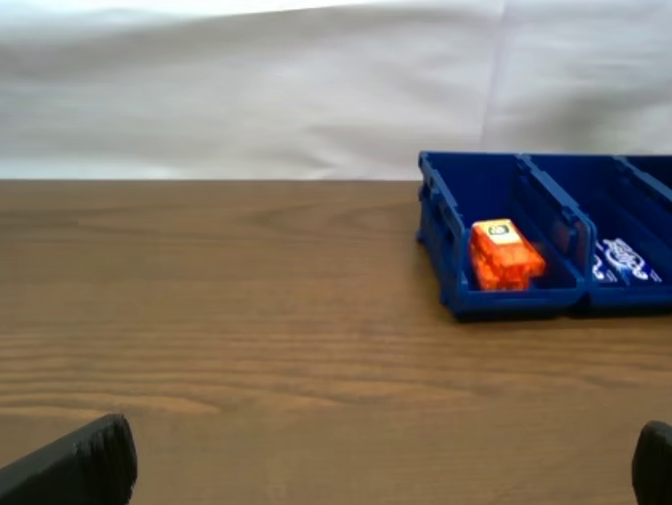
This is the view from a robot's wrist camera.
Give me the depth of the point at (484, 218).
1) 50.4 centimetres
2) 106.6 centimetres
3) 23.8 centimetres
1
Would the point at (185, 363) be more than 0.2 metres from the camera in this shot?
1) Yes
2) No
1
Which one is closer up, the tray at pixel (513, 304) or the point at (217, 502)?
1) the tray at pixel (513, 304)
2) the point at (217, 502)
2
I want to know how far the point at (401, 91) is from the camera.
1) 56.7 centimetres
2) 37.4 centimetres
1
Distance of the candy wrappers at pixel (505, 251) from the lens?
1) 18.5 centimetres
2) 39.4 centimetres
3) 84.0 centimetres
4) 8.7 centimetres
2
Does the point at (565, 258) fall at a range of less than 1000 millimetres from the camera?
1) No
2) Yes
2
